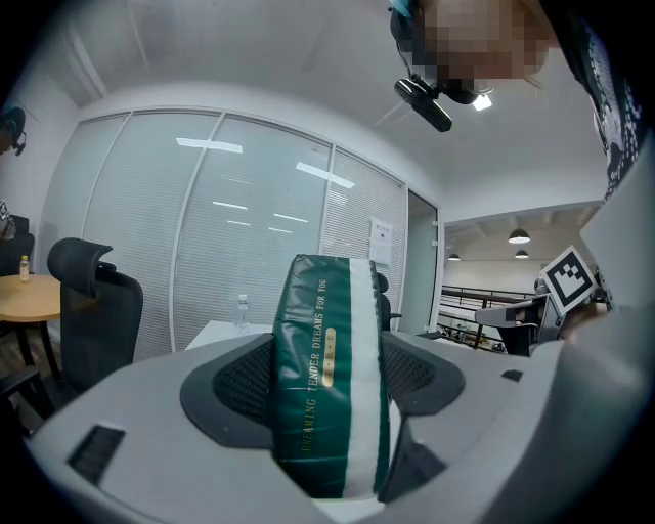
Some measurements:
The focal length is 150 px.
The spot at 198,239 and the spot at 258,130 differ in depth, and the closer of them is the spot at 198,239.
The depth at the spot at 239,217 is 1.040 metres.
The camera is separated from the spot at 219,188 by 0.973 metres.
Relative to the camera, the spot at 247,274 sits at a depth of 1.056 metres.
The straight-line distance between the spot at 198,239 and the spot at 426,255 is 2.752 metres.
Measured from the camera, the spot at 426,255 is 2.145 metres away.
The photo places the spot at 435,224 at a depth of 2.173 metres.
